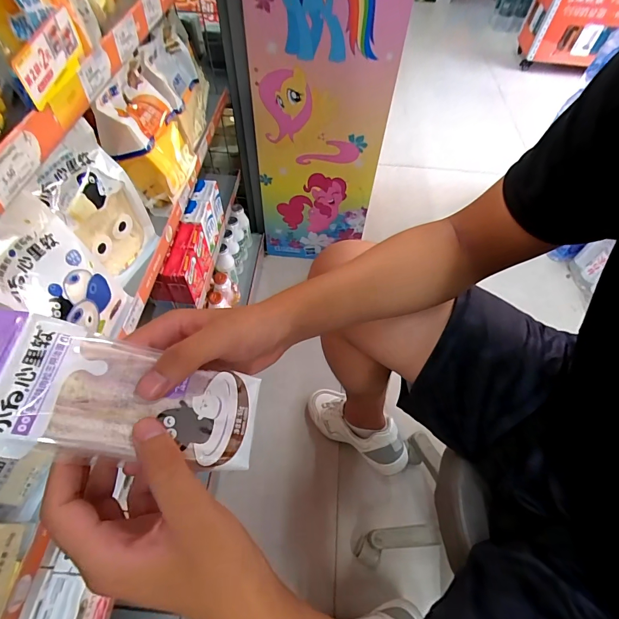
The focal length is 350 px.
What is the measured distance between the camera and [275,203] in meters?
1.032

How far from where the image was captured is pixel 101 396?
0.205m

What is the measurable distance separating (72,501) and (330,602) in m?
0.692

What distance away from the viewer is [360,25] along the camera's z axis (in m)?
0.661

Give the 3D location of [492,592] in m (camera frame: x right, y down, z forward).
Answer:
(0.172, 0.266, 0.330)

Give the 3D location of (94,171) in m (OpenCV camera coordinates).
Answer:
(-0.245, -0.158, 0.401)

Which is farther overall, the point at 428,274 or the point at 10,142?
the point at 428,274

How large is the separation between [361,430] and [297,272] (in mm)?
679

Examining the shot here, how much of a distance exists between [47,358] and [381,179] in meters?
1.431

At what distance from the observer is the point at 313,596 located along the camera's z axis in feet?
2.255

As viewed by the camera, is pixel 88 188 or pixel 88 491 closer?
pixel 88 491

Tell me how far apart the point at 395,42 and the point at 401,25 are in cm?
2.7

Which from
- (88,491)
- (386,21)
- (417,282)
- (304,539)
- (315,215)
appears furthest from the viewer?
(315,215)

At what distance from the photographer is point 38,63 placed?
262 millimetres

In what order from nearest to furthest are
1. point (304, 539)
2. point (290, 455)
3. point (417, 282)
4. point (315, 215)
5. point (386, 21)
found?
point (417, 282) → point (386, 21) → point (304, 539) → point (290, 455) → point (315, 215)

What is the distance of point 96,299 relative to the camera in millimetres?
387

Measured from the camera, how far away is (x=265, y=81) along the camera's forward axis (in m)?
0.758

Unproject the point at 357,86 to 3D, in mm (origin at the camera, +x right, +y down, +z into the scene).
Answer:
(102, -474, 745)

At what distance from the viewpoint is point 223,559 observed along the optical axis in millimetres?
190

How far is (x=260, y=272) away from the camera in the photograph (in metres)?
1.206

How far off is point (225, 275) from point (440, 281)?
25.01 inches

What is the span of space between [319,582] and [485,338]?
620 millimetres

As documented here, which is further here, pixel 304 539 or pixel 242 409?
pixel 304 539
